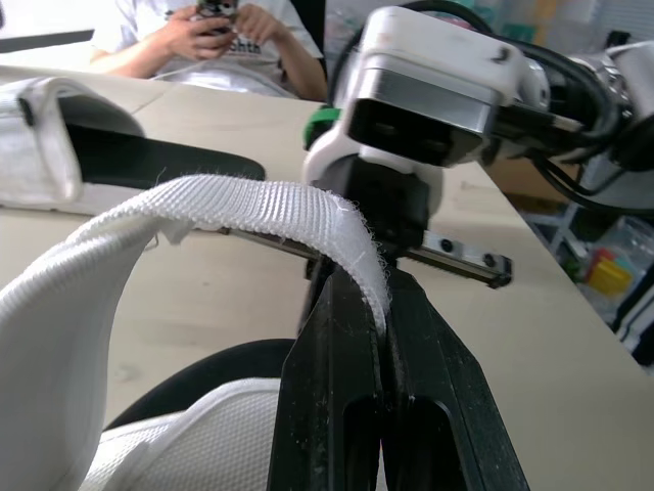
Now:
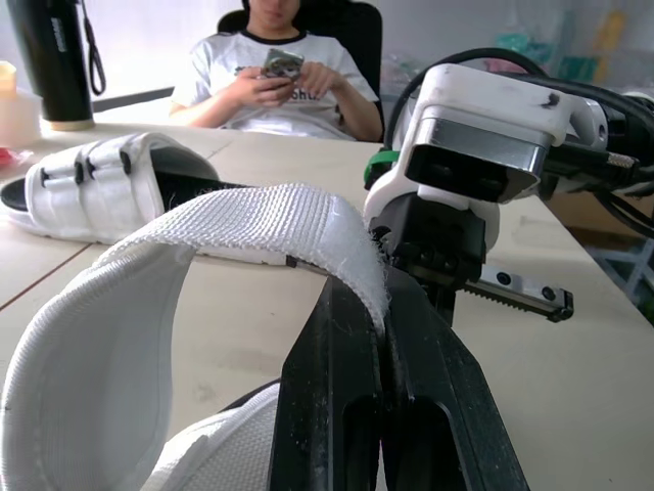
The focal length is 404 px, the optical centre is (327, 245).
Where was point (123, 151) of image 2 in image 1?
[22, 98]
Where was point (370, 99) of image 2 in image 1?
[314, 56]
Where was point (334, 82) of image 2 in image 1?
[276, 31]
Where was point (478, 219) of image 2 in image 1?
[422, 183]
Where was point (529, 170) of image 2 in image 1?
[477, 130]
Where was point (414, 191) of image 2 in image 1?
[356, 153]
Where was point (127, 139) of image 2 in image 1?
[27, 84]
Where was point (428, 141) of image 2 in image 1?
[372, 95]
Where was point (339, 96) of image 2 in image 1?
[282, 49]
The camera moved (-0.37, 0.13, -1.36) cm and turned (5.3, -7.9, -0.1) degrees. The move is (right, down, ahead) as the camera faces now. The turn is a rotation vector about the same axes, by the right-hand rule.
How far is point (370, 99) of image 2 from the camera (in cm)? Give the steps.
Match in image 1: (314, 56)
Lens distortion: small
With the camera's turn undone = (314, 56) rotated by (-5.3, 7.9, 0.1) degrees = (370, 99)
Disparity in x = 370 − 370 = 0 px, too small to triangulate
Estimated depth ≈ 108.7 cm
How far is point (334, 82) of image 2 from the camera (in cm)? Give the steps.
Match in image 1: (276, 31)
Lens distortion: small
With the camera's turn undone = (276, 31) rotated by (-5.3, 7.9, 0.1) degrees = (333, 78)
Disparity in y = 78 − 82 = -4 px, too small to triangulate
Estimated depth ≈ 94.2 cm
